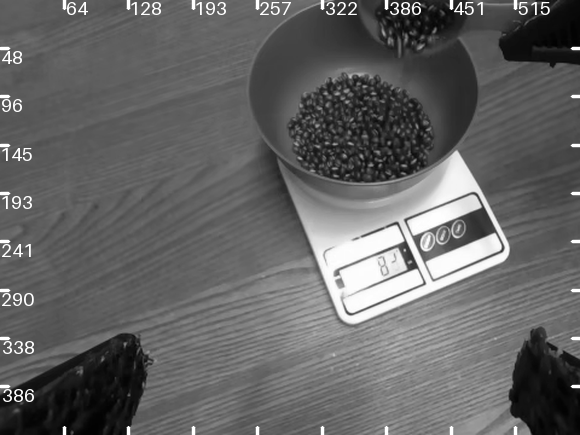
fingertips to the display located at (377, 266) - 225 mm
